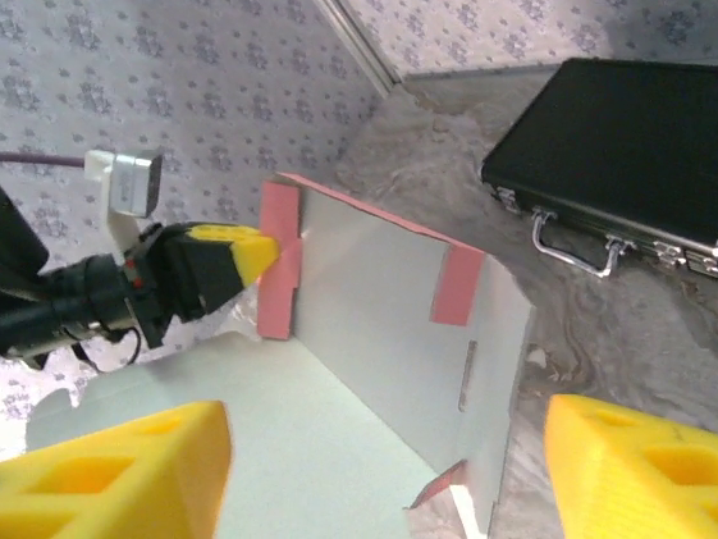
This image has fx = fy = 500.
Q1. Is the box located at column 369, row 309 inside 11 cm of the manipulator's finger tips?
A1. No.

